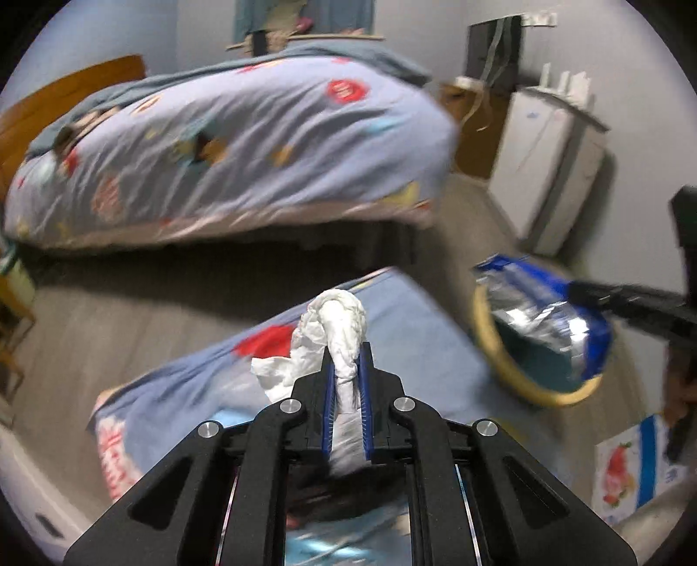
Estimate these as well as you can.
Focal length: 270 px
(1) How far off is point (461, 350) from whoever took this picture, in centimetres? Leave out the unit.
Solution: 32.1
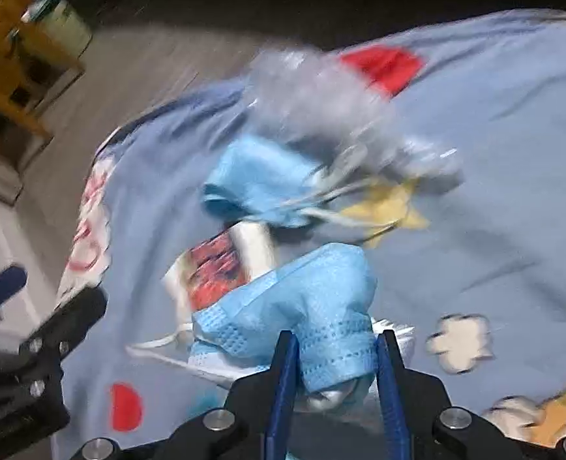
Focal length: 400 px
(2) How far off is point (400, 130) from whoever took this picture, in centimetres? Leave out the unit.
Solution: 24.1
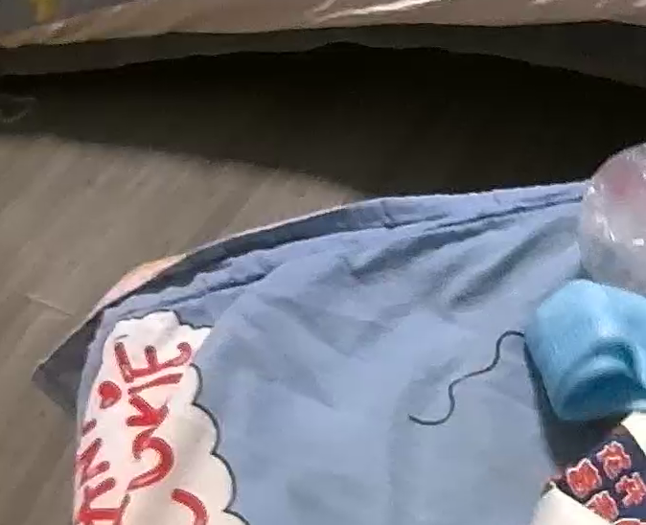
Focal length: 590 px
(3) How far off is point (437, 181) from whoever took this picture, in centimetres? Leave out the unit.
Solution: 67.1
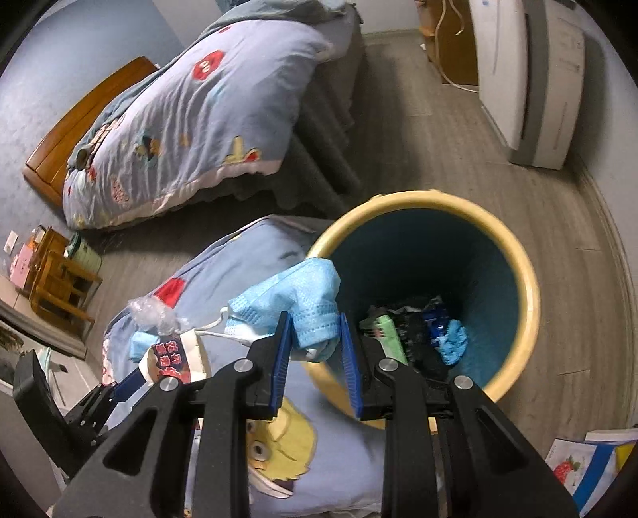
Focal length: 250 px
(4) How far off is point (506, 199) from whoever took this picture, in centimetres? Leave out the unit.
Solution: 48.4
